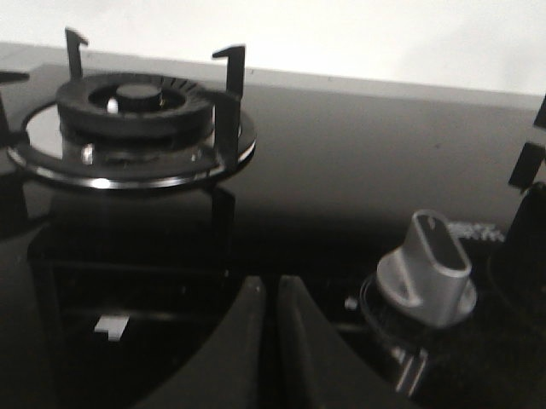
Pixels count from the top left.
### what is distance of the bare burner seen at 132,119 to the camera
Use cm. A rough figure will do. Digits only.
28

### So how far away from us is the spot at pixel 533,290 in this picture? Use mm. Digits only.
217

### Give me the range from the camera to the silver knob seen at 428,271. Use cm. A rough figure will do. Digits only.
17

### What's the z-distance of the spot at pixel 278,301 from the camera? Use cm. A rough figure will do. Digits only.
11

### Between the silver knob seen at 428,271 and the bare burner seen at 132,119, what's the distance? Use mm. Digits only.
209

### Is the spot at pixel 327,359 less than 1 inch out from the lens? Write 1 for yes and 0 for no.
0

